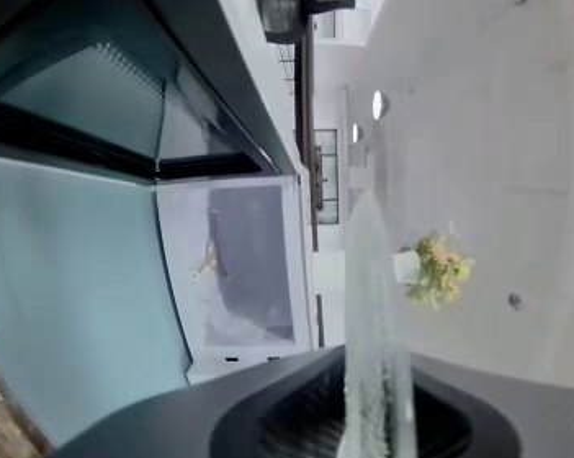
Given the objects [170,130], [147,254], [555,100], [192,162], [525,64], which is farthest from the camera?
[525,64]

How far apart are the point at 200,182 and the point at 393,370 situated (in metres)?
0.36

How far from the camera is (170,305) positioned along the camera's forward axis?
433mm

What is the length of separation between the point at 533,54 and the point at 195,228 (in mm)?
3421

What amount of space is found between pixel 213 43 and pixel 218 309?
16.22 inches

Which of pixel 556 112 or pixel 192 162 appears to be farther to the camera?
pixel 556 112

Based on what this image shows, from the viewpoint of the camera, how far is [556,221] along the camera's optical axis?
159.9cm

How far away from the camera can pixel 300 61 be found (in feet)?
2.99

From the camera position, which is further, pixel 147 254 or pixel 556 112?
pixel 556 112

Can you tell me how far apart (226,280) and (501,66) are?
142.90 inches

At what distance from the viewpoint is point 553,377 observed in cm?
144.4

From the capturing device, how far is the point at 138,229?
1.205 ft

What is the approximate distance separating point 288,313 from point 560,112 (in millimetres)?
3114

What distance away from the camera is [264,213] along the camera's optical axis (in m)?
0.38

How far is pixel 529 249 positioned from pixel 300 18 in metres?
3.24

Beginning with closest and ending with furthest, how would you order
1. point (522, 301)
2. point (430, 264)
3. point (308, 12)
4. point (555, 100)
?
1. point (430, 264)
2. point (308, 12)
3. point (555, 100)
4. point (522, 301)

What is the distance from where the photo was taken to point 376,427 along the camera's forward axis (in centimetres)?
7.4

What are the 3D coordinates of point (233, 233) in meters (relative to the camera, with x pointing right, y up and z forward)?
(-0.085, -0.006, 0.394)

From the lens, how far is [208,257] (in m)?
0.41

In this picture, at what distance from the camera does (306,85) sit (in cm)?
94.1

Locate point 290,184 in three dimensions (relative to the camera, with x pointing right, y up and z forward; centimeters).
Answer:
(0.4, 6.7, 36.5)

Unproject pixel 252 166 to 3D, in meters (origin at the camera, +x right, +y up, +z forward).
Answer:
(-0.046, 0.081, 0.320)

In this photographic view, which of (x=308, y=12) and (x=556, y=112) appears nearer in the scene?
(x=308, y=12)
